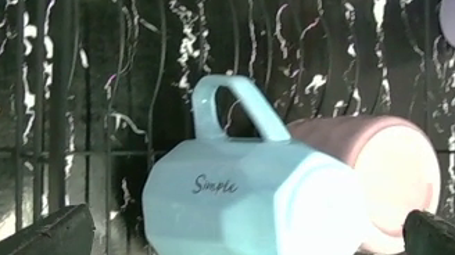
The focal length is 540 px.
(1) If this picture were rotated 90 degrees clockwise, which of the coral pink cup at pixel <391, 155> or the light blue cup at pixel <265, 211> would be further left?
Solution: the light blue cup
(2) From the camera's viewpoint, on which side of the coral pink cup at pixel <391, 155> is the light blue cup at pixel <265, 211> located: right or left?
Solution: left
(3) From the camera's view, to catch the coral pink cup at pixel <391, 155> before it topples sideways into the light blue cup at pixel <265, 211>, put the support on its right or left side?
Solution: left
